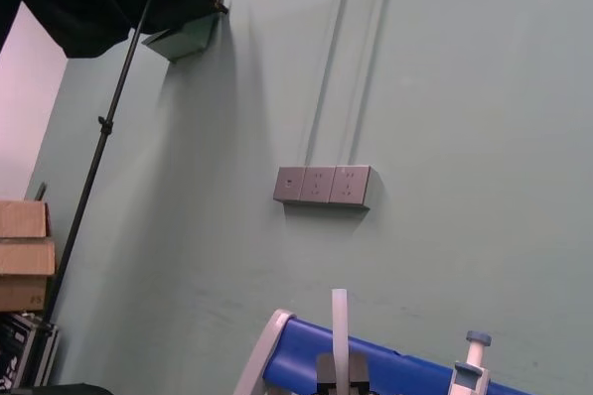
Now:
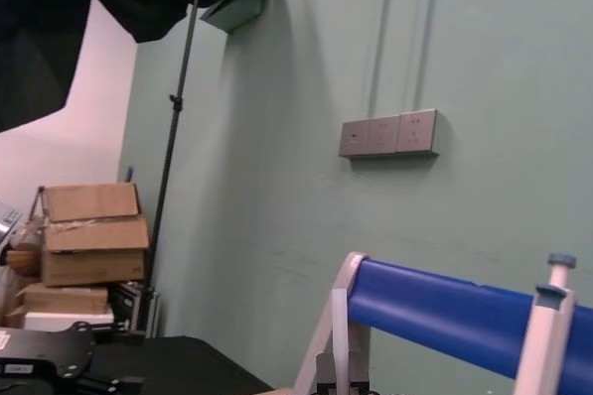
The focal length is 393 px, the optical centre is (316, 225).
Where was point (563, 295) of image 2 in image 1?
[479, 374]
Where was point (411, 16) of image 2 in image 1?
[352, 76]
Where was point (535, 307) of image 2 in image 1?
[454, 384]
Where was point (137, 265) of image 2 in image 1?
[37, 294]
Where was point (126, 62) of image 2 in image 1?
[53, 74]
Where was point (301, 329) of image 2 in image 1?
[218, 375]
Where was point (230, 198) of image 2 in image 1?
[155, 230]
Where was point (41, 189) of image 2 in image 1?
out of view
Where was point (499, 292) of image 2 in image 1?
[420, 364]
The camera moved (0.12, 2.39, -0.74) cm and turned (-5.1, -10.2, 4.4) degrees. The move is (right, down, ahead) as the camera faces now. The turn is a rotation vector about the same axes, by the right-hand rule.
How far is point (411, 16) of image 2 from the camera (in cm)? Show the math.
In image 1: (352, 76)
Lens distortion: small
Corrected for the turn = (352, 76) rotated by (5.1, 10.2, -4.4) degrees = (413, 24)
Shift in y = 24 - 16 = 8 px, too small to triangulate
Estimated depth ≈ 92.4 cm
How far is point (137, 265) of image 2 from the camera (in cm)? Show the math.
In image 1: (37, 294)
Lens distortion: small
Corrected for the turn = (37, 294) rotated by (5.1, 10.2, -4.4) degrees = (138, 270)
Shift in y = 270 - 265 = 5 px, too small to triangulate
Estimated depth ≈ 183.9 cm
